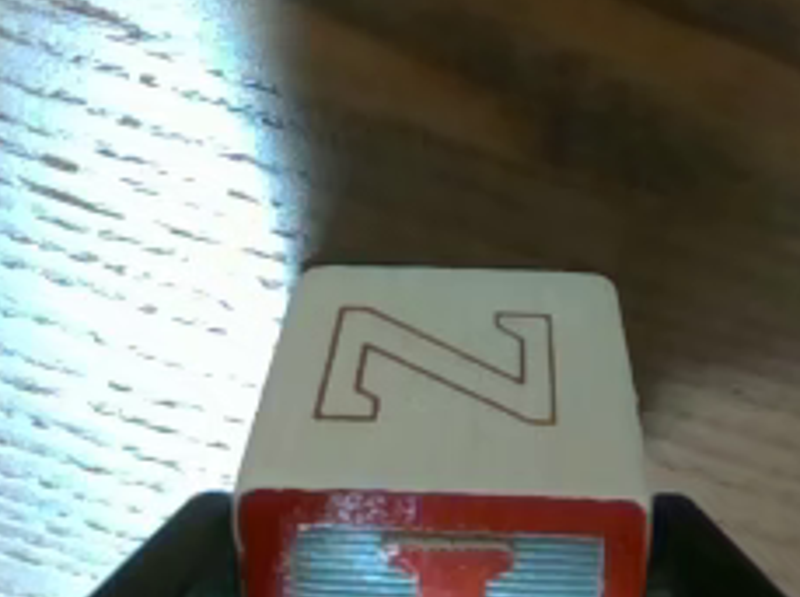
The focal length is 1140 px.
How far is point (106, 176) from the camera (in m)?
0.103
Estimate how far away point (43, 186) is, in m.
0.104
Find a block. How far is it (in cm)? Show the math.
Pixel: (441, 480)
Edge pixels: (239, 520), (644, 520)
Size in pixels = 644 - 239 = 405 px
Actual size ≈ 2.9 cm
Depth = focal length × actual size / size in pixels = 1140 × 2.9 / 405 = 8.2 cm
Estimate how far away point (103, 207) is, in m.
0.104
